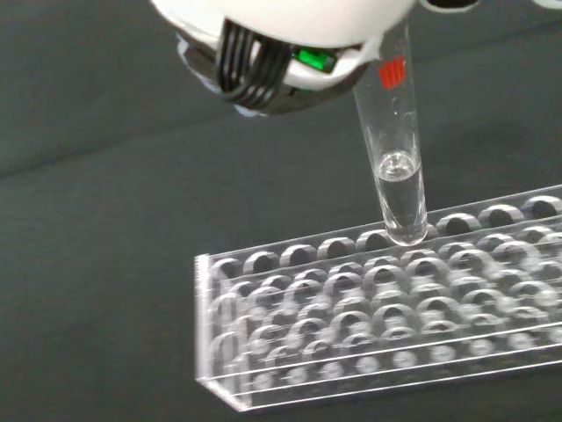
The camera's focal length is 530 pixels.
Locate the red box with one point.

I don't see a red box.

Where in the image do you see a rack, and how far from the camera (in centimetres)?

(369,325), 36.3 cm

Along the viewing direction, how far away is the spot at (415,20)?

About 51.8 cm.

